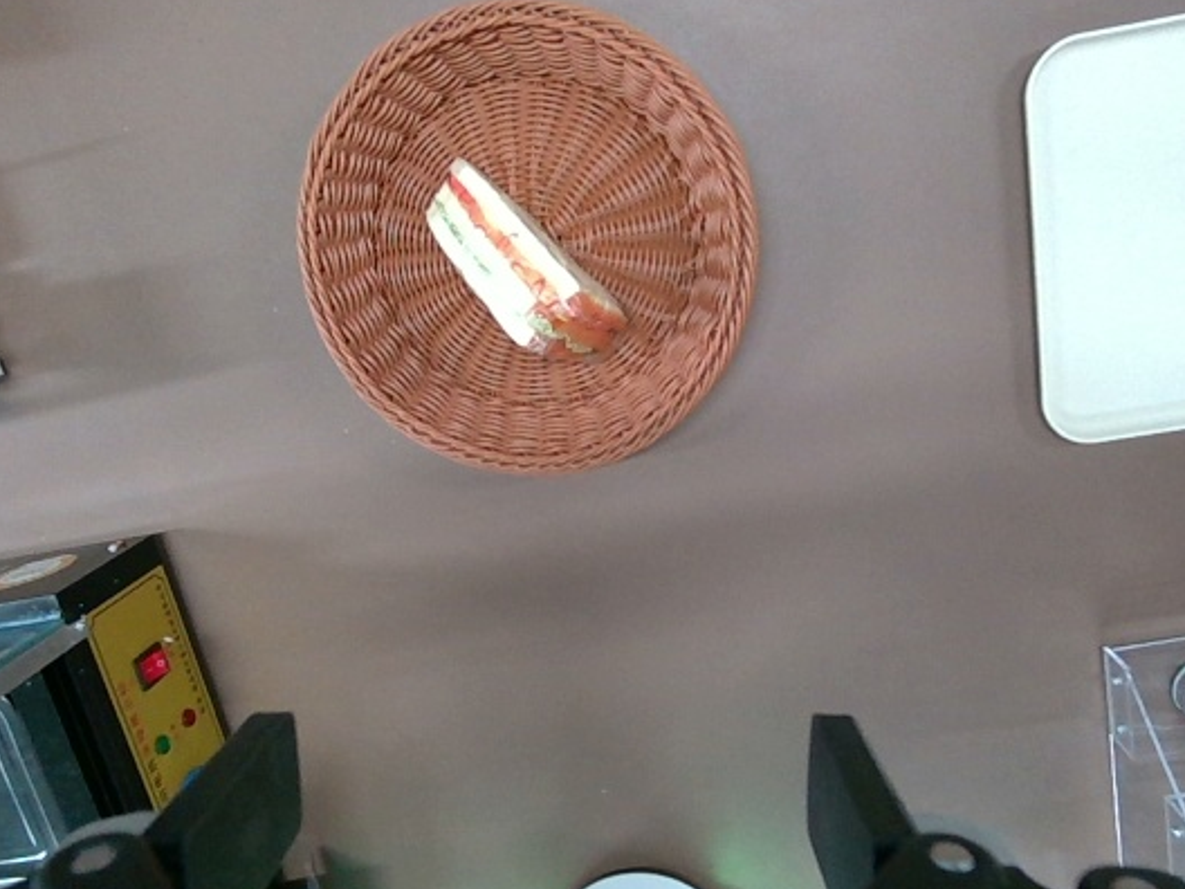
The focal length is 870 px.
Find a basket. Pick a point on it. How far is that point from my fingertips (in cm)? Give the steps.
Where the fingertips would meet: pixel (561, 728), depth ≈ 16.3 cm
Basket: pixel (557, 99), depth ≈ 57.1 cm
Ahead = object depth - fingertip depth = 57.1 - 16.3 = 40.8 cm
Right of the fingertips ≈ -3.3 cm
Down from the fingertips ≈ -28.2 cm
Straight-line distance = √(ahead² + right² + down²) = √(40.8² + (-3.3)² + (-28.2)²) = 49.7 cm
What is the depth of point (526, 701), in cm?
69.3
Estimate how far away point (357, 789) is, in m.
0.72
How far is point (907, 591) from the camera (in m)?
0.65
